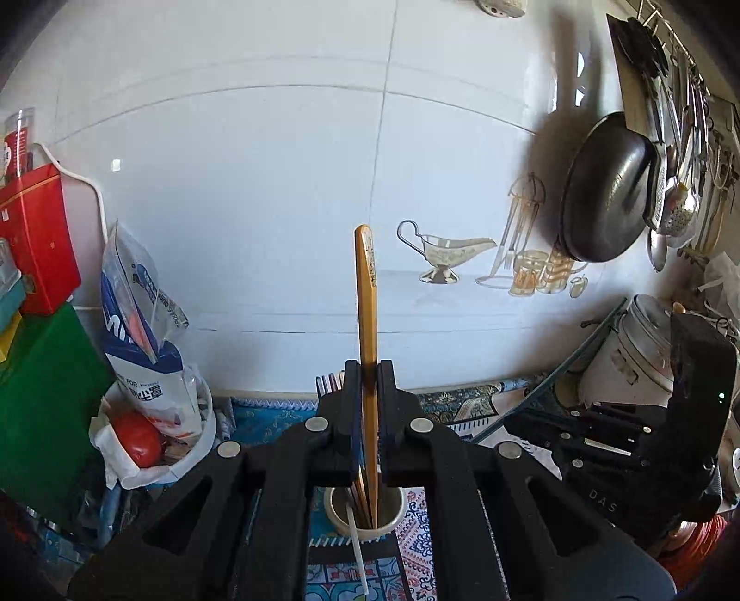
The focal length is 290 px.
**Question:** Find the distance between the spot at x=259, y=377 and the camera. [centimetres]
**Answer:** Approx. 40.5 cm.

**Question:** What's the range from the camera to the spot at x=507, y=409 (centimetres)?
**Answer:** Approx. 49.2 cm.

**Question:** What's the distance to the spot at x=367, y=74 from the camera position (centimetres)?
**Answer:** Approx. 21.2 cm.

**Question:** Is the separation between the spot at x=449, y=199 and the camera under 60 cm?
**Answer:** Yes.

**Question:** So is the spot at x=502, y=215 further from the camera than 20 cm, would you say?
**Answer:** Yes.

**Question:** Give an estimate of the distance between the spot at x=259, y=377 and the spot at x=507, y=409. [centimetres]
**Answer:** Approx. 46.5 cm.

